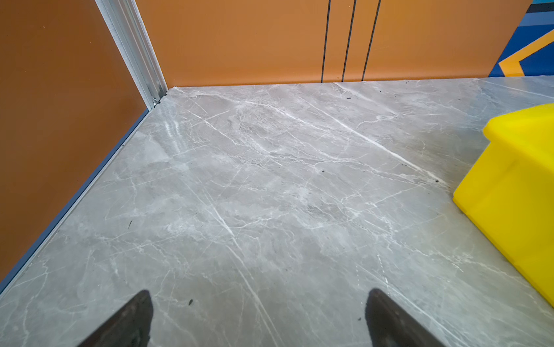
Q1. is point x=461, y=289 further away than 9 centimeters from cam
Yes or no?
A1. Yes

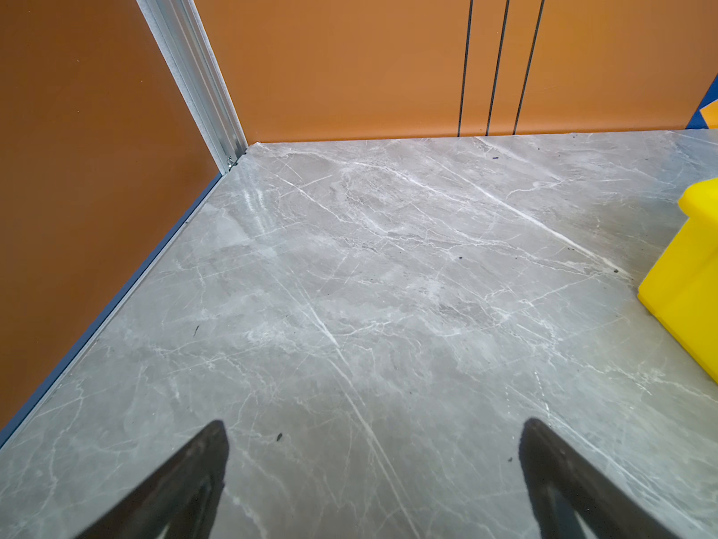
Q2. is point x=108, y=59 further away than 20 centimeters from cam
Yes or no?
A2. Yes

